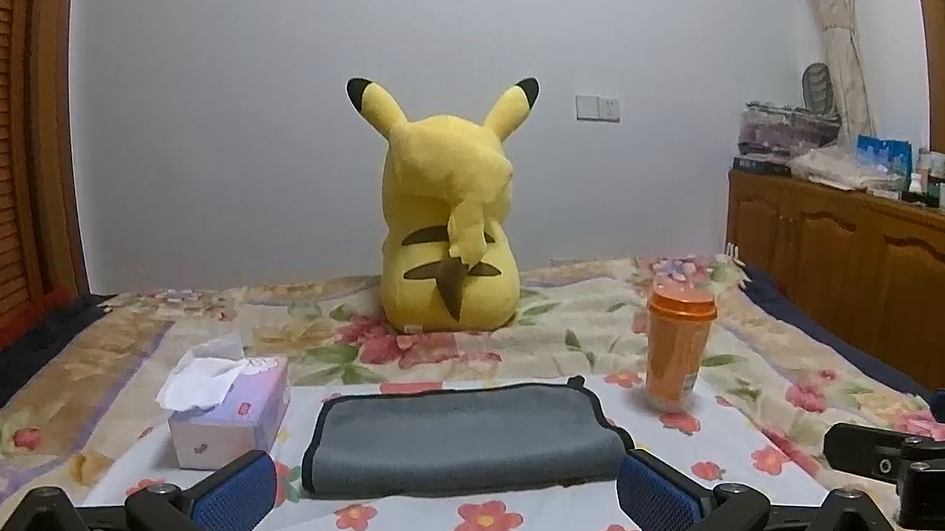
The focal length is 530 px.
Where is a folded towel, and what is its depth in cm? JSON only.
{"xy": [462, 440], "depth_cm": 50.3}
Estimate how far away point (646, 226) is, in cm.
193.4
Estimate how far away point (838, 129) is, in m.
1.50
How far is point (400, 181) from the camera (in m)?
0.81
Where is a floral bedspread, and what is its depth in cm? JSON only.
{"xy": [88, 367], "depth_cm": 65.6}
